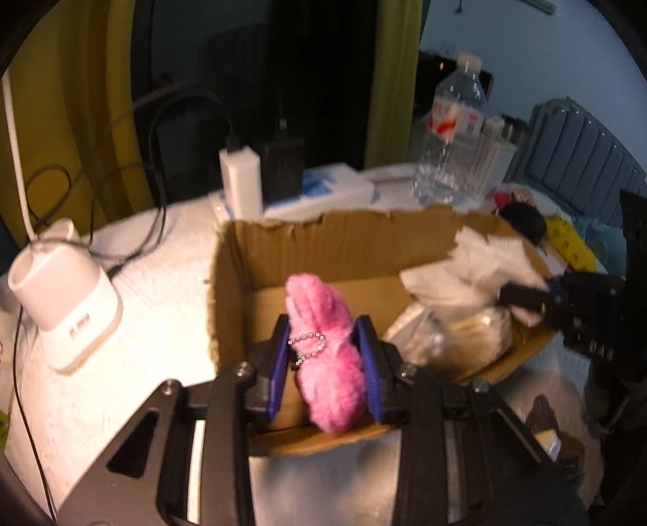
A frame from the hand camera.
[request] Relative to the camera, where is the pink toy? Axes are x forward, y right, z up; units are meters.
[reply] [0.082, 0.003, -0.041]
